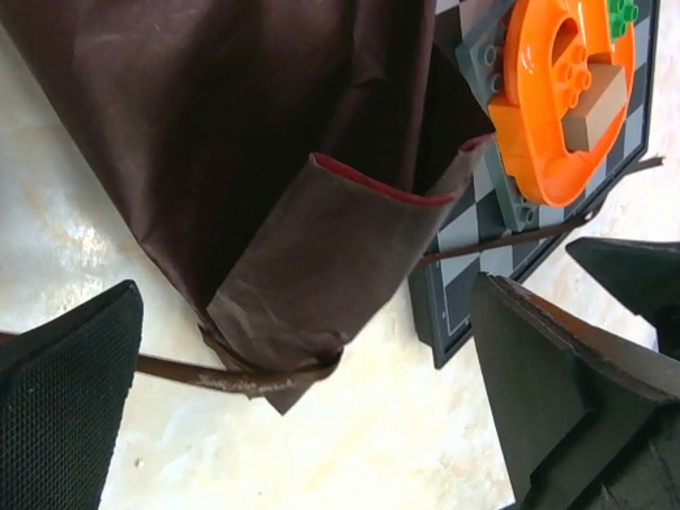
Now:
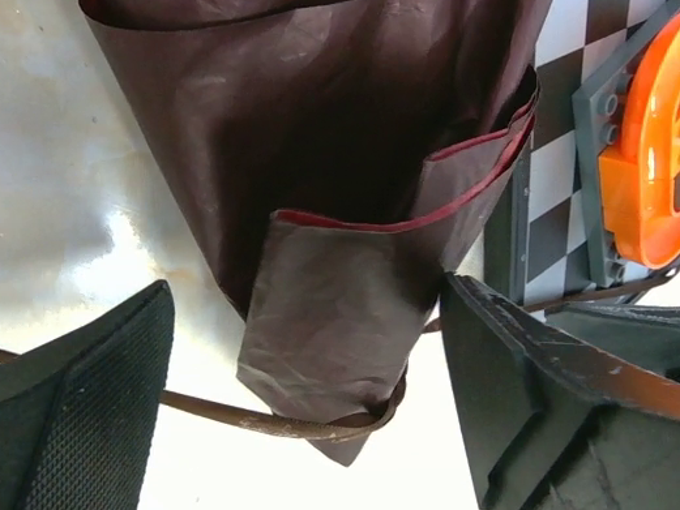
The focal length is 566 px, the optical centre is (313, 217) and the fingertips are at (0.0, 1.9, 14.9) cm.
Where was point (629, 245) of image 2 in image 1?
[532, 188]
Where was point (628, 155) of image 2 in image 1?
[512, 101]
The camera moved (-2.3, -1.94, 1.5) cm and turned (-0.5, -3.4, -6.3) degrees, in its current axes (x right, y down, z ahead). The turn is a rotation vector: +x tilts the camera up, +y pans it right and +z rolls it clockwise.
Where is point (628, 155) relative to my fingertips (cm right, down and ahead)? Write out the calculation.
Same point in image 1: (512, 101)
Lens distortion: small
Corrected for the turn = (512, 101) rotated by (0.5, 3.4, 6.3) degrees = (563, 118)
Shift in x = 563 − 628 = -65 px
Pixels from centre = 563 − 313 = 250 px
Depth = (focal length × move right − pixels from centre × move ahead) / shift = (566 × (-2.3) − 250 × 1.5) / (-65) = (-1301.8 − 375) / (-65) = -1676.8 / (-65) = 25.8 cm
Right of the camera ≈ 14.5 cm
Down from the camera ≈ -2.9 cm
From the fingertips = (right, down, depth) − fingertips = (14.5, -2.9, 25.8) − (0.0, 1.9, 14.9) = (14.5, -4.8, 10.9) cm
Would closing now pinch that exact spot? no
